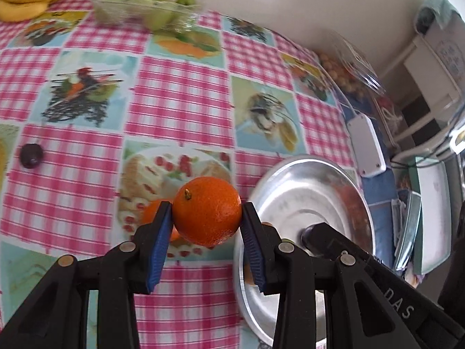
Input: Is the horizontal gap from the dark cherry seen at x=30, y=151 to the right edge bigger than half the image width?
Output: yes
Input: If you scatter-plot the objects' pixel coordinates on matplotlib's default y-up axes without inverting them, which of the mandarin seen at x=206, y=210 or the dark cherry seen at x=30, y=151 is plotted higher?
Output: the mandarin
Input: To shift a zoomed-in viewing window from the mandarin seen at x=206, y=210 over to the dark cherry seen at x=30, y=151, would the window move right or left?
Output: left
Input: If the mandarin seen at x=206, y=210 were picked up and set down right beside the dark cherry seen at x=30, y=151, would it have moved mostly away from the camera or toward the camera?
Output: away from the camera
